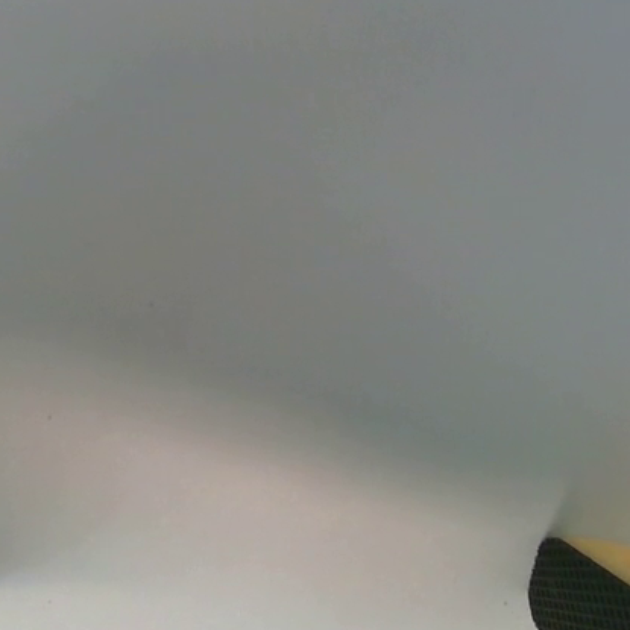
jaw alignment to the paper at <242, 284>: 0.1 centimetres to the left, 4.8 centimetres up
